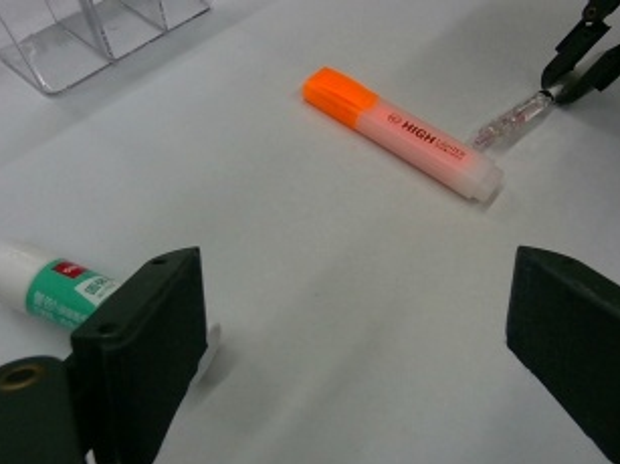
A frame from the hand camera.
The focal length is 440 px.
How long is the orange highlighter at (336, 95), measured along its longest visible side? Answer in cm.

roughly 12.2 cm

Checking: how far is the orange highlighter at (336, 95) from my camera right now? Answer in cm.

roughly 24.7 cm

